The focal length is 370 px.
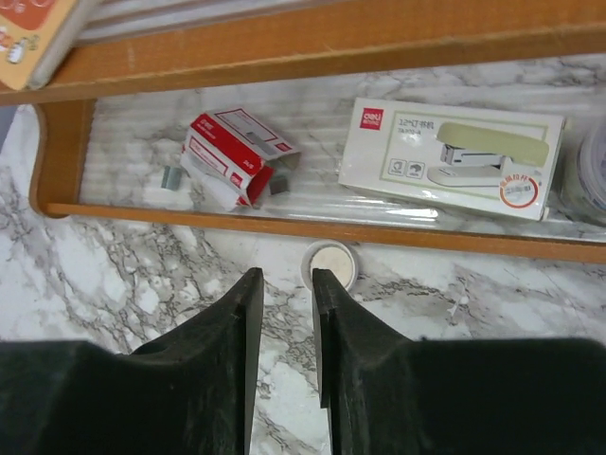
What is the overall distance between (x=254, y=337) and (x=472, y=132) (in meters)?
0.158

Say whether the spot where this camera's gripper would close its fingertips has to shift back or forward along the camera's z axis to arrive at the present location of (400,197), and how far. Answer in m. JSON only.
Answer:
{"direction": "forward", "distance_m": 0.073}

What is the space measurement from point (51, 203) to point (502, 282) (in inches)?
14.79

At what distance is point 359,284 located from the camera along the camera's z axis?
254 millimetres

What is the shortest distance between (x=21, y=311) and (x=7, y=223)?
103 millimetres

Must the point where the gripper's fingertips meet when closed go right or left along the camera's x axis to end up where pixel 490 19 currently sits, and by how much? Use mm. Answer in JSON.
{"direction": "right", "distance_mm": 52}

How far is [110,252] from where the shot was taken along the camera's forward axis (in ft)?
1.136

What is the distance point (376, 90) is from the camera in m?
0.264

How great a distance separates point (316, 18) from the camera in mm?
109

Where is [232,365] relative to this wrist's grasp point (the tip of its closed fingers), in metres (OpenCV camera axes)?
(-0.009, 0.012, -0.066)

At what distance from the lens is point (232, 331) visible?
86 mm

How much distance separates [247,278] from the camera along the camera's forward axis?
0.129 m

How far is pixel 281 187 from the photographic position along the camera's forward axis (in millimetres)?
280

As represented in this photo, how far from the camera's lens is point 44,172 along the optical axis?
0.338 metres

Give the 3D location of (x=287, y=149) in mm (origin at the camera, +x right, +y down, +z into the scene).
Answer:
(-12, -57, 266)

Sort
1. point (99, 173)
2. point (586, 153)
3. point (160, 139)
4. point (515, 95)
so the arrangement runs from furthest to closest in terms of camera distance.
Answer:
point (99, 173), point (160, 139), point (515, 95), point (586, 153)

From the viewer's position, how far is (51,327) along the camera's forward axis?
0.365 metres

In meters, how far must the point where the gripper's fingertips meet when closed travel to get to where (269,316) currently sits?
0.137

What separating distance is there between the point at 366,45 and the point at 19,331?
450 mm

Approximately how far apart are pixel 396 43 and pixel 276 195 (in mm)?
195

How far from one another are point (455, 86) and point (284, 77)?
0.172 metres

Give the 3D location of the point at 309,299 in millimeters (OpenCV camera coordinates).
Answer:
(3, 50, 266)

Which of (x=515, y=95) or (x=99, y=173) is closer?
(x=515, y=95)

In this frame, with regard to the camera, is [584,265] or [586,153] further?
[584,265]

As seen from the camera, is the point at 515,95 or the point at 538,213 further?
the point at 515,95

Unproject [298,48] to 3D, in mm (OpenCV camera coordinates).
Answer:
(-2, -53, 108)

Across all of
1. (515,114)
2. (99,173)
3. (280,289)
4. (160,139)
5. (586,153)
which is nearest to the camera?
(586,153)
